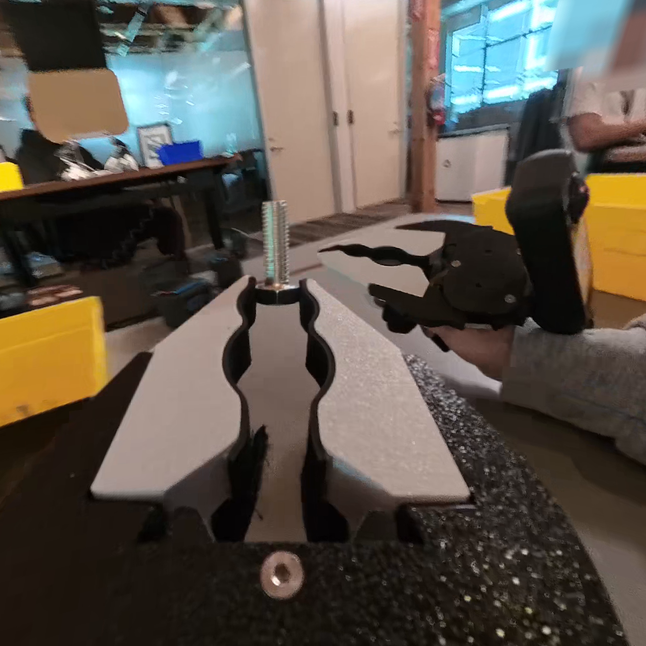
Looking at the grey sleeve at [609, 393] and the bolt at [275, 243], the one further back is the grey sleeve.
From where the picture was taken, point [564, 131] is about 193.8 centimetres away.
The z-distance from the camera to point [7, 150] is 273.8 centimetres.
Of point [279, 188] and point [478, 454], the one farther from the camera is point [279, 188].
In the comparison between point [100, 471] and point [44, 205], the closer to the camera is point [100, 471].
In camera coordinates, point [138, 480] has a depth of 6.2 centimetres.
